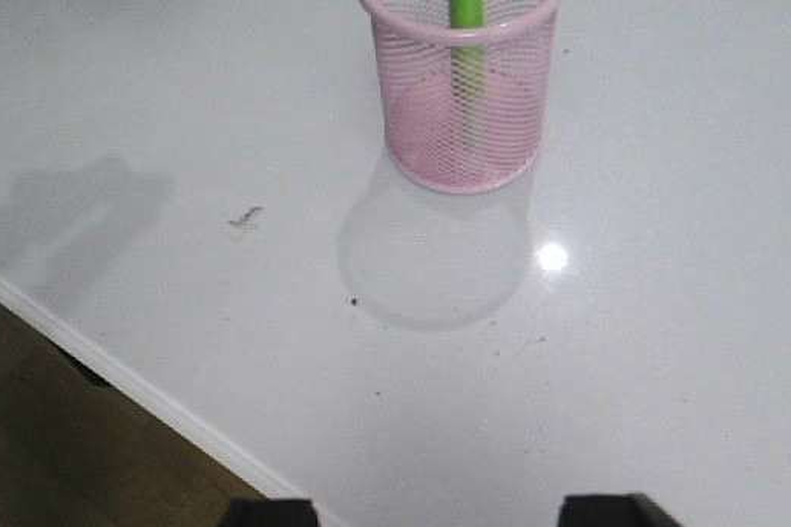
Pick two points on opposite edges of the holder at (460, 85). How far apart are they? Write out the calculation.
True size ≈ 7.3 cm
Edges: (382, 97), (544, 97)
Size in the image = 544 - 382 = 162 px
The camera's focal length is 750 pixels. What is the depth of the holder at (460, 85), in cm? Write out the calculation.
Depth = focal length × true size / size in the image = 750 × 7.3 / 162 = 33.8 cm
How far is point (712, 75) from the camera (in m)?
0.399
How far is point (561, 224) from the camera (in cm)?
36.3
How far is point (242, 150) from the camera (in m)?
0.397
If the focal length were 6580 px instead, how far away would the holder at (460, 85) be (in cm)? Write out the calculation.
Depth = focal length × true size / size in the image = 6580 × 7.3 / 162 = 296.5 cm
